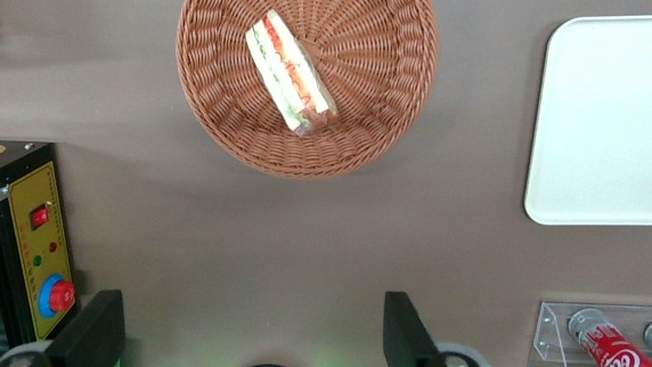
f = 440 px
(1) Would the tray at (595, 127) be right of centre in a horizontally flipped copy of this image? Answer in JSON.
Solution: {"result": "no"}
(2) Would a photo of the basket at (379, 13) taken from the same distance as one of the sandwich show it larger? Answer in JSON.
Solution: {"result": "yes"}
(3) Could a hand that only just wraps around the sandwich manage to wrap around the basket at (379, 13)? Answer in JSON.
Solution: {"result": "no"}
